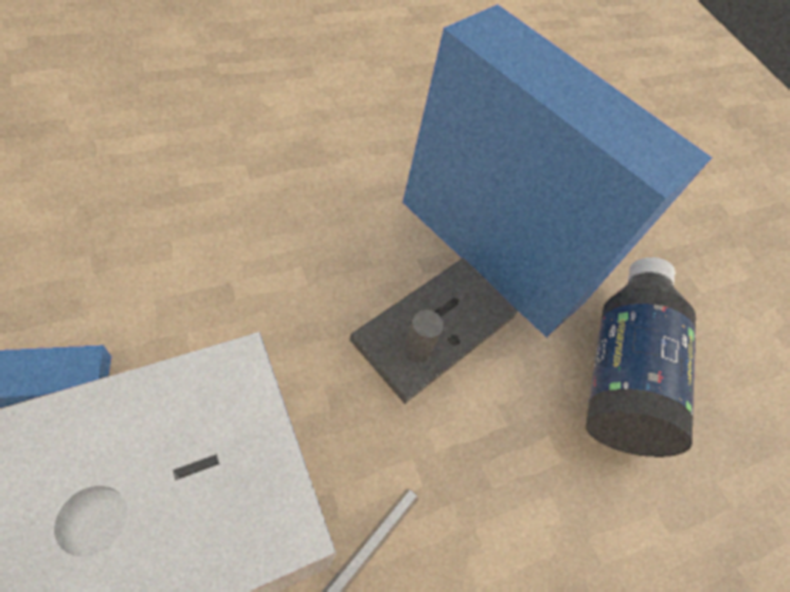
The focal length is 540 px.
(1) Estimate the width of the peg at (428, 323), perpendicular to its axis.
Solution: 2cm.
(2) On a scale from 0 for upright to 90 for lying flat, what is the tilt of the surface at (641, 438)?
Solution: 0 deg.
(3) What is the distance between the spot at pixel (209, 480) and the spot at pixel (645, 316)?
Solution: 27cm.
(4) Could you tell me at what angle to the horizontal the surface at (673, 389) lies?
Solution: 9 deg.
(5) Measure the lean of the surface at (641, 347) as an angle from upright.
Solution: 60 deg.
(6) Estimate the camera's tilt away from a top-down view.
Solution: 32 deg.
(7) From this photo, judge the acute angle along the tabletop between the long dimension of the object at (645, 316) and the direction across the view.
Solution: 71 deg.
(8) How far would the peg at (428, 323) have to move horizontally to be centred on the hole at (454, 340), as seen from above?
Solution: 3cm.
